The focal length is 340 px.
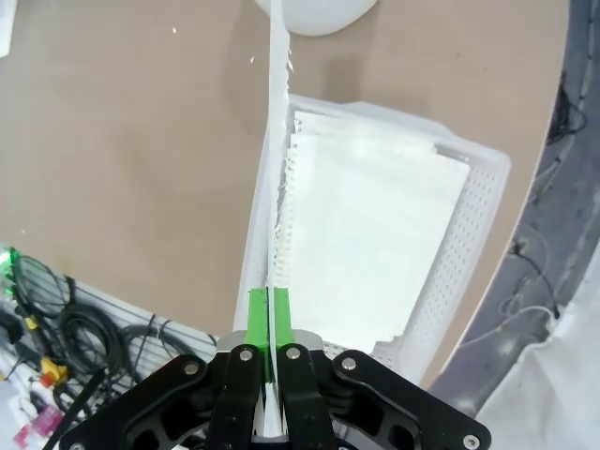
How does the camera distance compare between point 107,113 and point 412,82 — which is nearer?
point 412,82

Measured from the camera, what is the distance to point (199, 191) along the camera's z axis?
38.4 centimetres

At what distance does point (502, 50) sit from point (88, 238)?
0.584m

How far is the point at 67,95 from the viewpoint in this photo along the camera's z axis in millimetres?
365

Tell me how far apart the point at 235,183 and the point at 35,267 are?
2.154ft

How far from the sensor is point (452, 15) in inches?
11.07

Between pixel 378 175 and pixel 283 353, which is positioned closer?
pixel 283 353

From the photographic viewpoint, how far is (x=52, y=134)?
0.387 m

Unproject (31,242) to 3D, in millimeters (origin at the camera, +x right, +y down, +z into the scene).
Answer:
(-464, 16, 458)

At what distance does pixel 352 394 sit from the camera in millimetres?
96

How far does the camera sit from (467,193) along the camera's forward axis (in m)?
0.323

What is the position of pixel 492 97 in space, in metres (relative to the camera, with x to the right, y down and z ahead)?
(0.204, -0.144, 0.303)

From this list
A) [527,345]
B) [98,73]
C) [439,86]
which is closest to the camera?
[439,86]

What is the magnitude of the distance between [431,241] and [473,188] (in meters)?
0.079

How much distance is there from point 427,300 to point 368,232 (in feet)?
0.344

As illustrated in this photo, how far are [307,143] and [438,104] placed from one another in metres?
0.144

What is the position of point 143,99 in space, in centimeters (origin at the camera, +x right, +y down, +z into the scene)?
(-18.7, -15.9, 35.6)

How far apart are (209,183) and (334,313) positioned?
0.704 feet

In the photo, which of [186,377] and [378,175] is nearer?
[186,377]

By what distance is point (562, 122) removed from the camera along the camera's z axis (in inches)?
39.80

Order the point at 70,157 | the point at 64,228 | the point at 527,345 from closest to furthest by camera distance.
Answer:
the point at 70,157 < the point at 64,228 < the point at 527,345

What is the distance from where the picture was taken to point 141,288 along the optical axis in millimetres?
444

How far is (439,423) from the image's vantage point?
7.4 cm
